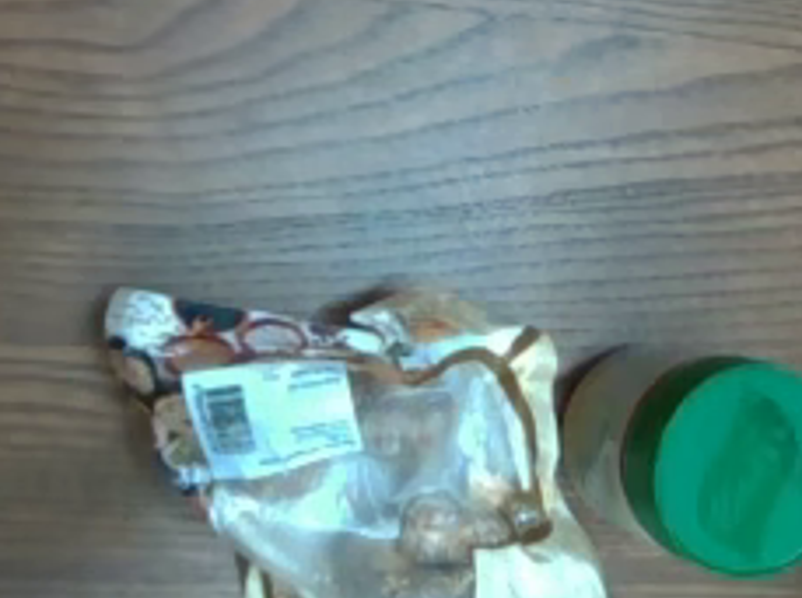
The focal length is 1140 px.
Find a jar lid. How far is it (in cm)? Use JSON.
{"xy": [733, 442], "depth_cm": 34.1}
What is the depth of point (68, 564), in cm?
37.7
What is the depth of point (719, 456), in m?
0.340
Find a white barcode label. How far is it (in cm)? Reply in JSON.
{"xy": [274, 410], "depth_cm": 34.6}
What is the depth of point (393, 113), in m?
0.390
